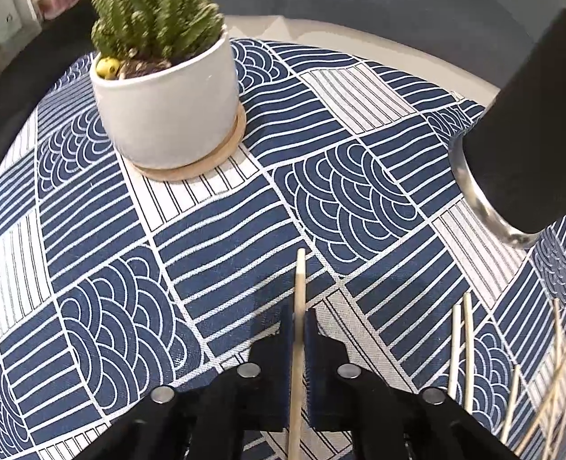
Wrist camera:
Q: Compared with the point at x=174, y=307, is the wooden saucer @ x=219, y=156 closer to the camera? Reply YES or NO.
A: NO
Q: How far does the camera sit from the pale wooden chopstick @ x=300, y=280?
A: 130 mm
Q: Which has the larger distance to the camera, the point at x=279, y=436 or the point at x=177, y=270?
A: the point at x=177, y=270
Q: I'd like to know the distance between the wooden saucer @ x=219, y=156 and the pale wooden chopstick @ x=300, y=280.
A: 85 mm
Q: Is the point at x=426, y=141 more distant from the camera than 130 mm? Reply YES or NO.
A: YES
Q: Find the real distance, not the image one, between the point at x=177, y=270 and the point at x=279, y=436.
A: 96 mm
